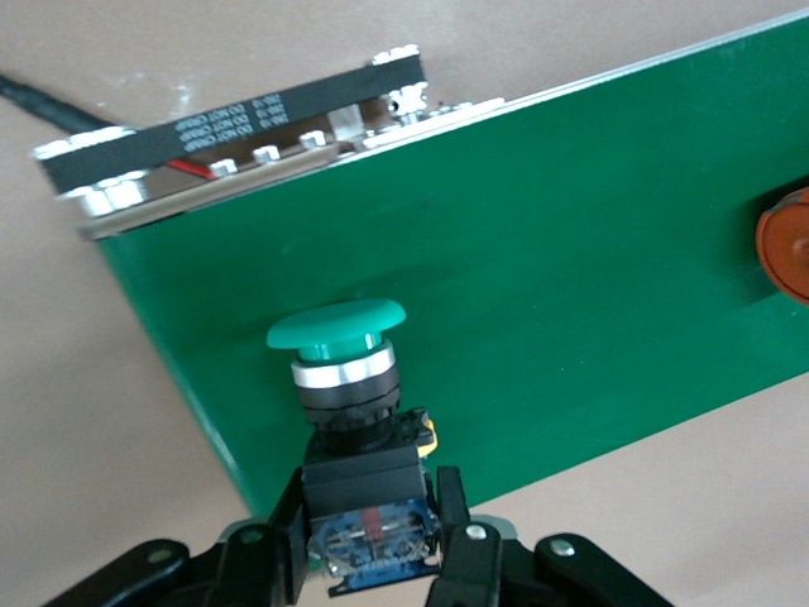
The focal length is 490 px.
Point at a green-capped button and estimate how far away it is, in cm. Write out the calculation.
Pixel: (335, 331)
Opposite edges: (269, 344), (401, 321)
Size in the image = √((401 - 269)² + (344 - 321)²) = 134 px
Real size ≈ 3.8 cm
Distance from the camera = focal length · real size / size in the image = 490 · 3.8 / 134 = 13.9 cm
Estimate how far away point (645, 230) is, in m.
0.180
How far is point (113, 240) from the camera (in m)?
0.146
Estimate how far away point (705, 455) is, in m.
0.331
